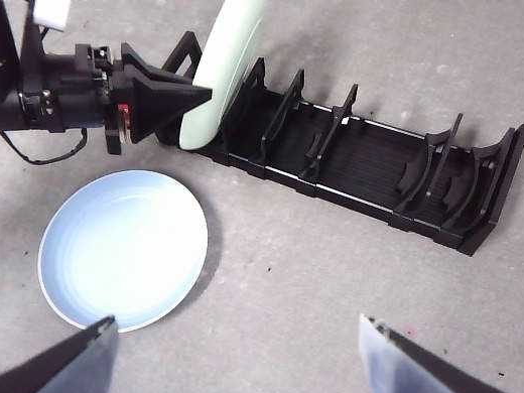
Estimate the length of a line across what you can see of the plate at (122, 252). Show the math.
Actual span ≈ 19.0 cm
Opposite edges: (42, 242), (203, 257)
Span in pixels = √((203 − 42)² + (257 − 242)²) = 162 px
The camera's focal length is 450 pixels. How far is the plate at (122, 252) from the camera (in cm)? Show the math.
Depth = focal length × actual span / span in pixels = 450 × 19.0 / 162 = 52.8 cm
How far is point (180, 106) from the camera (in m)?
0.425
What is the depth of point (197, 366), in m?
0.478
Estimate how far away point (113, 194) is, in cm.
56.0
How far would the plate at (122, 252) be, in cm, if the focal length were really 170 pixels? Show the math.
Depth = focal length × actual span / span in pixels = 170 × 19.0 / 162 = 19.9 cm
